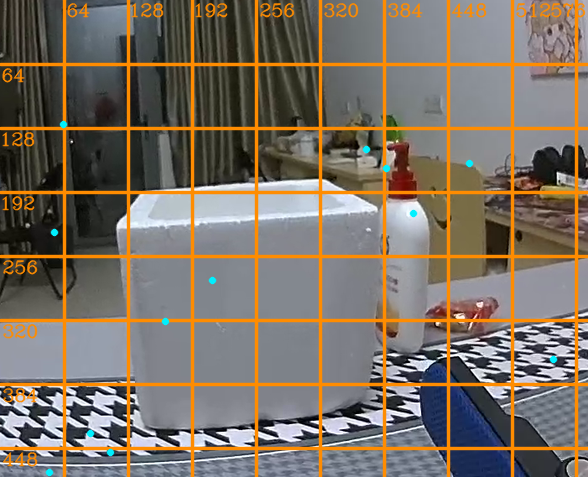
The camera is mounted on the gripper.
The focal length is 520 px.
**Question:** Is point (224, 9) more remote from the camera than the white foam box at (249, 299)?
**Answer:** Yes

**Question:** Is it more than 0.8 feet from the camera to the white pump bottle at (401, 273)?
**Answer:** Yes

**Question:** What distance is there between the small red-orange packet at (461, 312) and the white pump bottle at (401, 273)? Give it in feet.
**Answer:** 0.4

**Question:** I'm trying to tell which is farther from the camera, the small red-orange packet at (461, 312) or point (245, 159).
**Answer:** point (245, 159)

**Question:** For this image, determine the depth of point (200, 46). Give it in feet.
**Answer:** 12.0

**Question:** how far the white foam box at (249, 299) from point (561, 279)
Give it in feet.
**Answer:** 1.7

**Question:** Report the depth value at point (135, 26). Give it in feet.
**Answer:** 12.0

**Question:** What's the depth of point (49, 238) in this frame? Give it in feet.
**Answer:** 9.9

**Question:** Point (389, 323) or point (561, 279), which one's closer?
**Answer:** point (389, 323)

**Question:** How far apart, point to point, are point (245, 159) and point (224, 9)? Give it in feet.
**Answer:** 4.1

